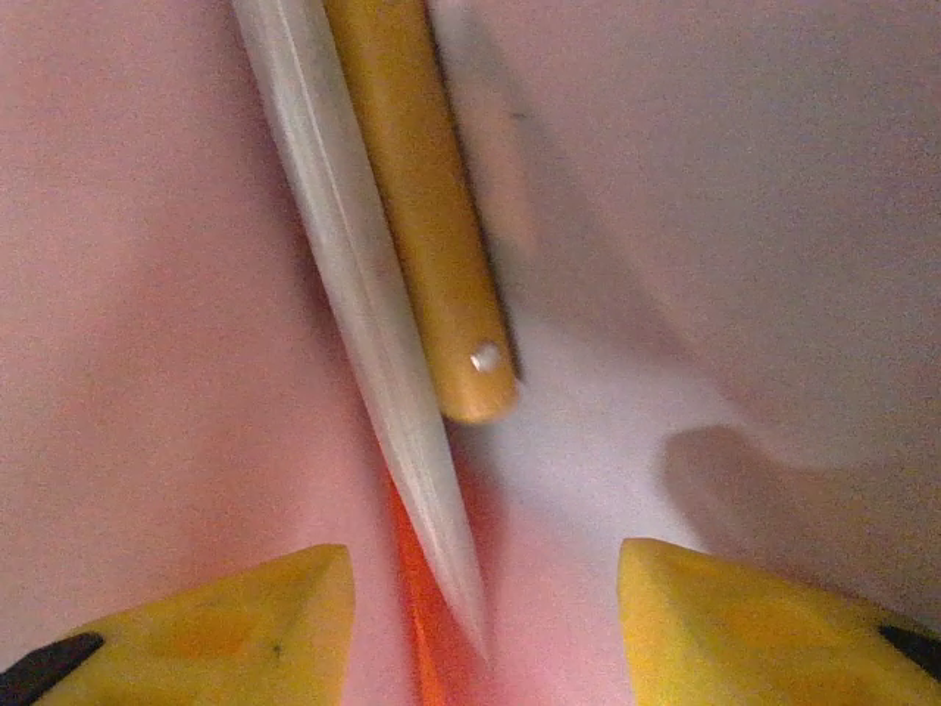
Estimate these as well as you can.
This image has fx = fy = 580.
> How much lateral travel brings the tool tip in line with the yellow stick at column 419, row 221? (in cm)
left by 1.0 cm
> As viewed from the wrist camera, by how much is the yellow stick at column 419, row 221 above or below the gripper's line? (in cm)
up by 5.2 cm
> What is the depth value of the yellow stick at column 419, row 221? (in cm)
8.8 cm
